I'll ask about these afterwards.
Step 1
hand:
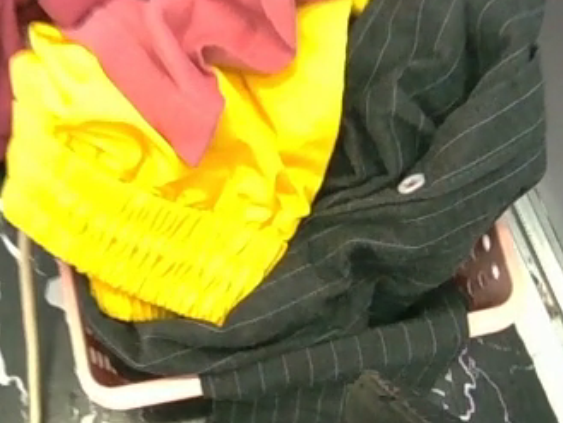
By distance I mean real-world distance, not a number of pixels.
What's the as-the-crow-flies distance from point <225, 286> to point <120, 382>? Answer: 7.0 centimetres
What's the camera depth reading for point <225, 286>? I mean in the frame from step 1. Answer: 31.9 centimetres
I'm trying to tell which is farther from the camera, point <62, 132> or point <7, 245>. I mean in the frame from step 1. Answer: point <7, 245>
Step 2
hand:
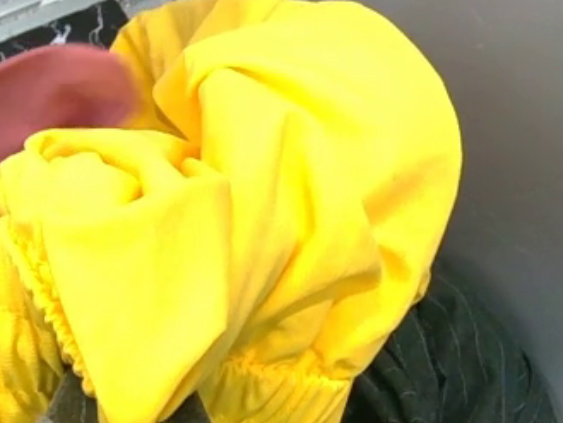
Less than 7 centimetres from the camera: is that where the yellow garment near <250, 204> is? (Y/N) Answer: N
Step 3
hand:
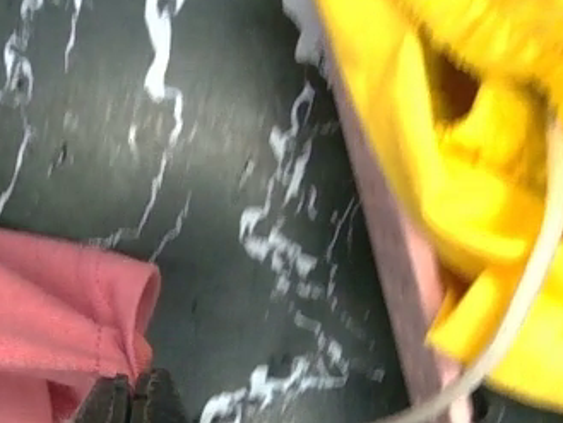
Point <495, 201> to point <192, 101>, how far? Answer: 12.4 centimetres
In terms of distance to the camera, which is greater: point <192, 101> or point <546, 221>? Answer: point <192, 101>
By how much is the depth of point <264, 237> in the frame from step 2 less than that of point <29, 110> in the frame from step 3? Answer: 11.8 centimetres
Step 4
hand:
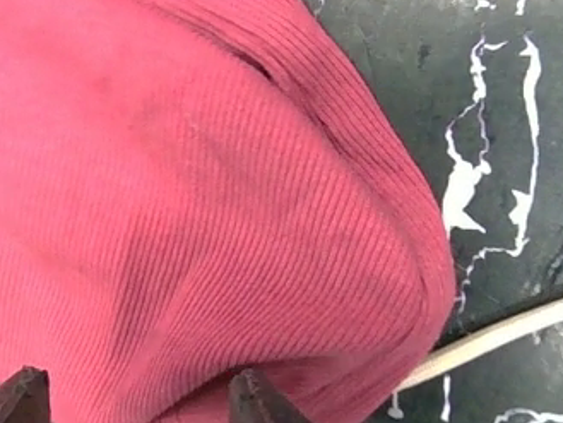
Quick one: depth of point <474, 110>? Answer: 16.6 centimetres
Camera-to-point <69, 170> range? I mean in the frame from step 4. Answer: 16.5 centimetres
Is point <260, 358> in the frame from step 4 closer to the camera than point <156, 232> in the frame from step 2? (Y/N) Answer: N
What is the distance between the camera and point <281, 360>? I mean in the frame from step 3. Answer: 26.8 centimetres
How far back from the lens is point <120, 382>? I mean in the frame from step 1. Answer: 33.4 centimetres
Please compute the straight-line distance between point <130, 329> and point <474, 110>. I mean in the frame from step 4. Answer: 8.9 centimetres
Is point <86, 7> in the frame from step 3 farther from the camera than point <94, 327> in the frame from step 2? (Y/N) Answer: Y
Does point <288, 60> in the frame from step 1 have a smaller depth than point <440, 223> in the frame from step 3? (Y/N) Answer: N
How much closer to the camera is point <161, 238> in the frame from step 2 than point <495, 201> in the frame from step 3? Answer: 4.9 centimetres
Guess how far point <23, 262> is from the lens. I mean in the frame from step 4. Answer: 17.7 centimetres
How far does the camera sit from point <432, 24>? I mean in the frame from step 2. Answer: 39.8 centimetres
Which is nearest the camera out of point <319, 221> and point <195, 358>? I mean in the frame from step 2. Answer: point <195, 358>
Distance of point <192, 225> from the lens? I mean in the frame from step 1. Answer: 30.8 centimetres
